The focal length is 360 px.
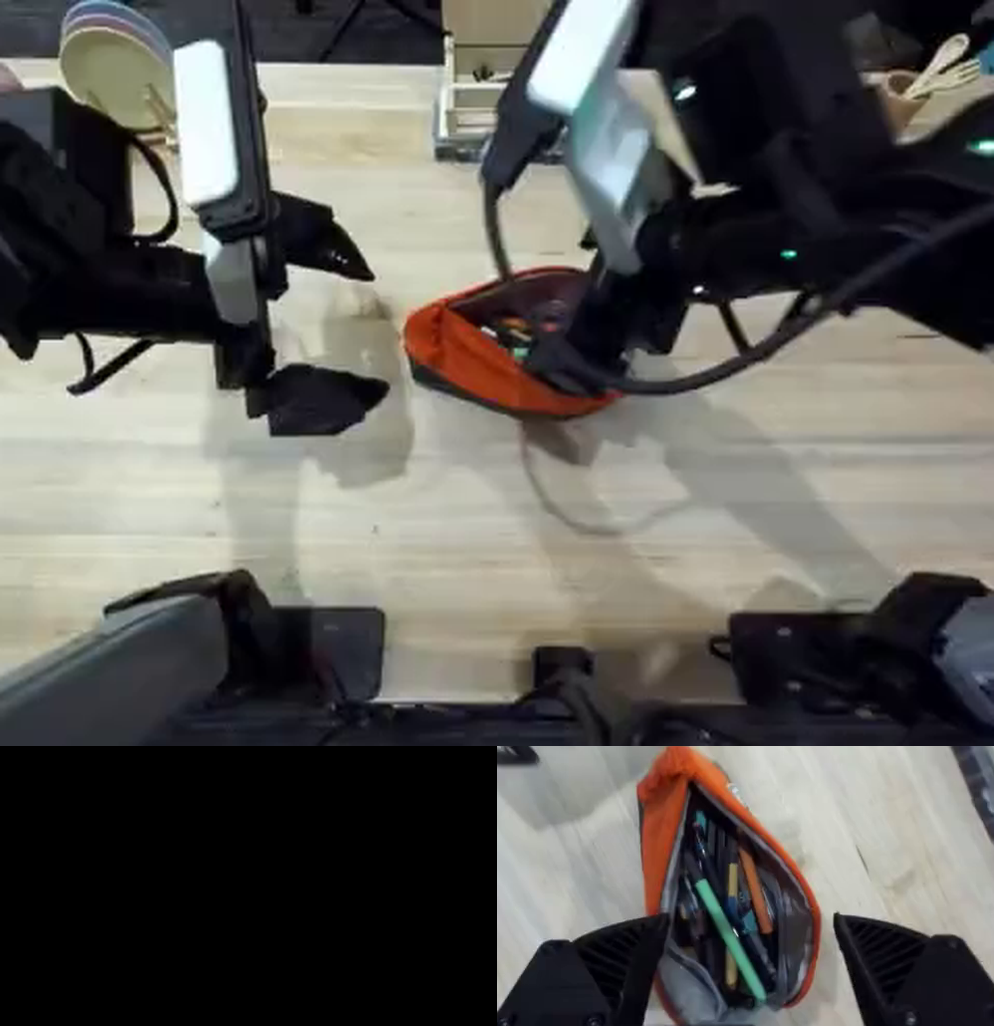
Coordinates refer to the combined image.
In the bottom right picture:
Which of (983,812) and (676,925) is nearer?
(676,925)

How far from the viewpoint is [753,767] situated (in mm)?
348

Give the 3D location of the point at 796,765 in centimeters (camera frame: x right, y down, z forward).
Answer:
(4.9, -11.7, 35.4)

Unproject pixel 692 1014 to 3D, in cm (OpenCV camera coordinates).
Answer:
(-4.3, 10.4, 29.4)

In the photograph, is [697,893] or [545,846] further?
[545,846]

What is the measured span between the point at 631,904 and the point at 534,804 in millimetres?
121

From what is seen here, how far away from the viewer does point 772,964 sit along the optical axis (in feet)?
1.034

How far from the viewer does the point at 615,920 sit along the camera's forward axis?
0.328 meters

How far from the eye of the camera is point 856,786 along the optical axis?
0.362 m

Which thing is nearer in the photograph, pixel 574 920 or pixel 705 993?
pixel 705 993

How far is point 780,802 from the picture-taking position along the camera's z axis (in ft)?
1.151

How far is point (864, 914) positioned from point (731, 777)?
18.5 cm

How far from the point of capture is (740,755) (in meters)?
0.346

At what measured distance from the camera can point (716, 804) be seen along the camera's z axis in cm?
25.7

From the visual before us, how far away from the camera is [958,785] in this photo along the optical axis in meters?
0.377

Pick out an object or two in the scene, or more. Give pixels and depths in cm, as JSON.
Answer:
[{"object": "bag", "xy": [725, 928], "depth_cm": 30.0}]

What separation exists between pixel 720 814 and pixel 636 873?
9.7cm

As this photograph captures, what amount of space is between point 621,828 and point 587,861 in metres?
0.042
